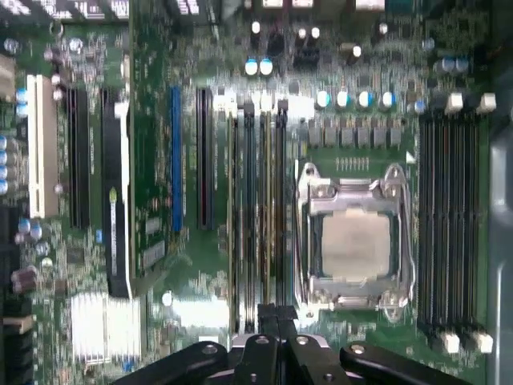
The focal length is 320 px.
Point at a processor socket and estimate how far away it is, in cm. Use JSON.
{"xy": [354, 241], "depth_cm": 20.1}
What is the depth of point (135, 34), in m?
0.137
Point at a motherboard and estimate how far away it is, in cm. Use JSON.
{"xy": [161, 160], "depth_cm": 17.4}
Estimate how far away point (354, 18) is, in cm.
18.8
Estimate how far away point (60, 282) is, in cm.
20.6
